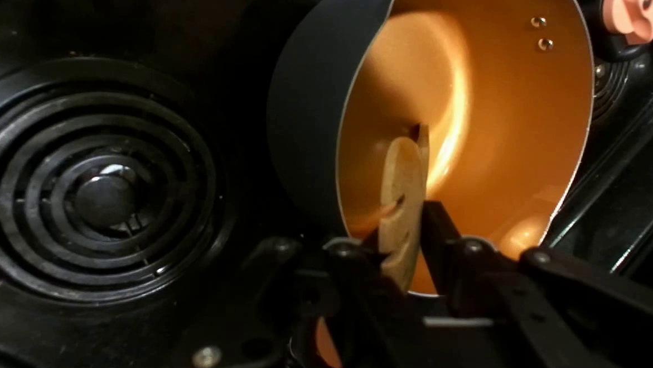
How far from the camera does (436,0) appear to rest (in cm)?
34.7

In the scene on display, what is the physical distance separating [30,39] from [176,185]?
119 millimetres

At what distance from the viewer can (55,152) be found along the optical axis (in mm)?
256

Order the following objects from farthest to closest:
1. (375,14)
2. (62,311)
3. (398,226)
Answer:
(62,311)
(375,14)
(398,226)

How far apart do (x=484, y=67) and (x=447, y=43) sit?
0.04 metres

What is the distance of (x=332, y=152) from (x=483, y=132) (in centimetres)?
24.4

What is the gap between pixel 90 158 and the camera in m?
0.27

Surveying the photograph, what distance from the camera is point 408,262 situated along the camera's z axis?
120 millimetres

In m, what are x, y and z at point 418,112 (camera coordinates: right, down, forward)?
(0.091, -0.070, 0.400)

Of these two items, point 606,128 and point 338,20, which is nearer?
point 338,20

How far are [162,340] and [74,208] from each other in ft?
0.43

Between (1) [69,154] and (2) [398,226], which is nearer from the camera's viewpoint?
(2) [398,226]

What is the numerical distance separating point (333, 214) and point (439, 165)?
0.714 feet

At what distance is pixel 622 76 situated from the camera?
52.2 centimetres

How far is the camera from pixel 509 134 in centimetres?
38.0

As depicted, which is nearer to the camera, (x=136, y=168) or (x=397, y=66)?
(x=136, y=168)

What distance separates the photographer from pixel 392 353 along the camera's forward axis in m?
0.08

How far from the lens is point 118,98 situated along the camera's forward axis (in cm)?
26.3

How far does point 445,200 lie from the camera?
0.42 m

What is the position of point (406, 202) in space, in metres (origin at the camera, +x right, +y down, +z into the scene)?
(0.032, 0.007, 0.162)

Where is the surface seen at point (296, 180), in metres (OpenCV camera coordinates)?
(-0.020, -0.003, 0.279)

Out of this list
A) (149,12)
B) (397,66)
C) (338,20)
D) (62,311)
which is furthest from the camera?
(397,66)

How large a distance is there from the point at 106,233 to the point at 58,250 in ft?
0.10
